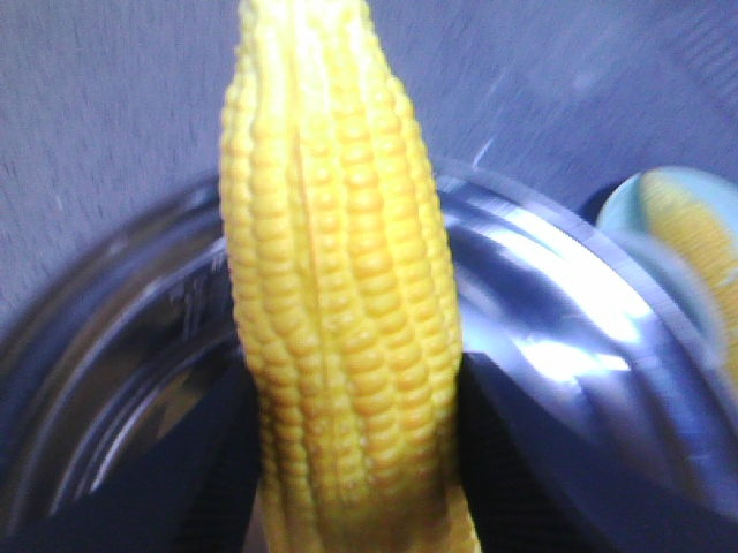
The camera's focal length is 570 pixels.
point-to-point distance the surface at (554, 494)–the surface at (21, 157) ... 14 inches
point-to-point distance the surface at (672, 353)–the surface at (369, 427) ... 5 inches
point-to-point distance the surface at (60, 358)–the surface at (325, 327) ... 4 inches
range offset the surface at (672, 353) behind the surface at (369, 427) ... 3 inches
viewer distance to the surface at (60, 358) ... 6 inches
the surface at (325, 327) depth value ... 4 inches
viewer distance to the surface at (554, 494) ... 3 inches
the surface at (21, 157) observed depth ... 13 inches
